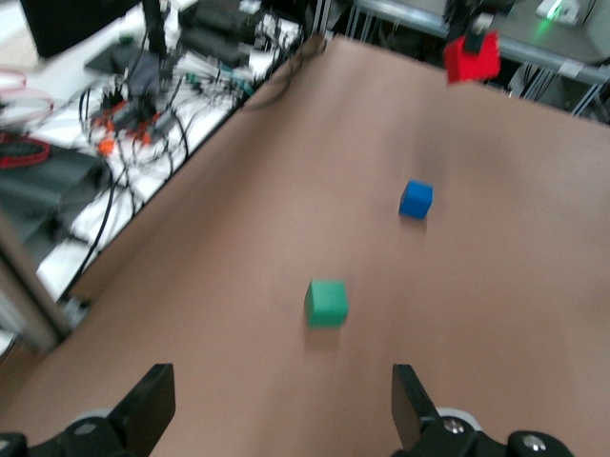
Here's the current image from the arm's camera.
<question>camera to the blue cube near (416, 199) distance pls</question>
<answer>71.1cm.</answer>
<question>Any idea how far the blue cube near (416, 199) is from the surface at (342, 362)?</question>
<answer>35.5cm.</answer>
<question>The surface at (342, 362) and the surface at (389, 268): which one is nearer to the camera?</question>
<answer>The surface at (342, 362).</answer>
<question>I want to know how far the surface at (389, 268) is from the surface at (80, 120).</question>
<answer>66.7cm.</answer>
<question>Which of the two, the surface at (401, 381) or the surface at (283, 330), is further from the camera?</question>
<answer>The surface at (283, 330).</answer>
